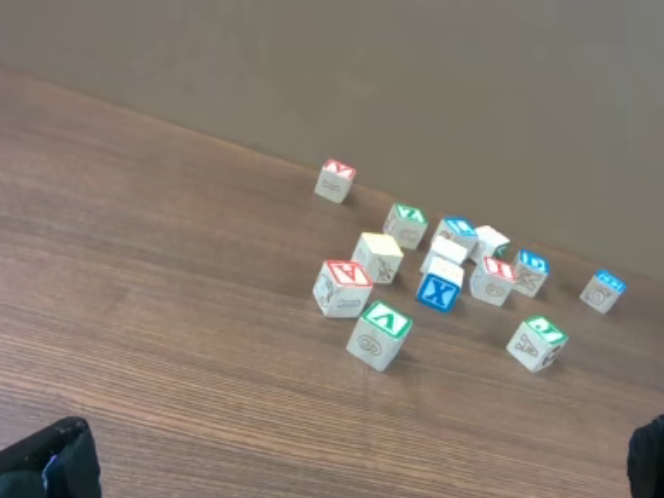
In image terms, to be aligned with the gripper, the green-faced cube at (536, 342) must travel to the left.
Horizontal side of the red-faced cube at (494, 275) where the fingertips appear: left
